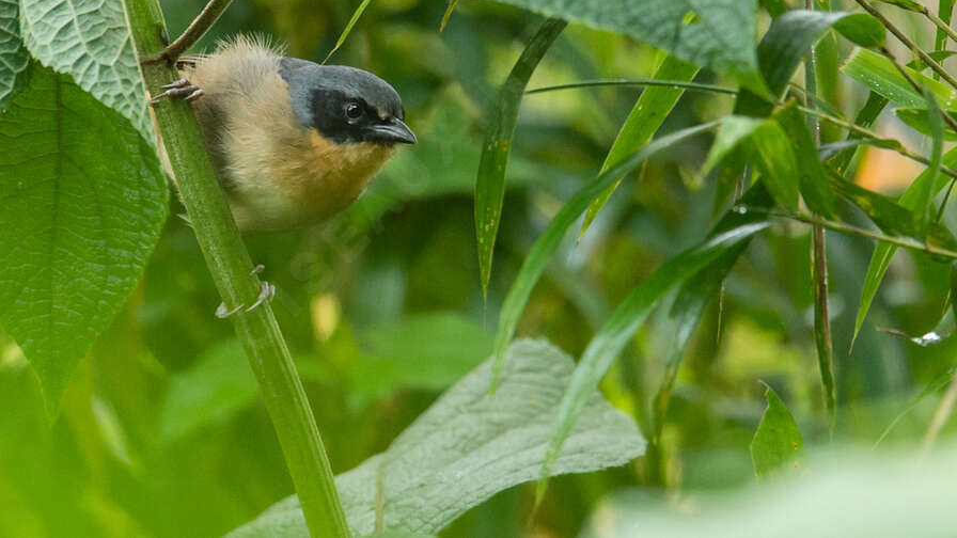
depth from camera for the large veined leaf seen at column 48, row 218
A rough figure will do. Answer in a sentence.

From the viewpoint of this photo, the large veined leaf seen at column 48, row 218 is 40 centimetres away.

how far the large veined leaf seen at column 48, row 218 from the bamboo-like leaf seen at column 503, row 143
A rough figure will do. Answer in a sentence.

The Euclidean distance from the large veined leaf seen at column 48, row 218 to the bamboo-like leaf seen at column 503, row 143 measures 11 centimetres.

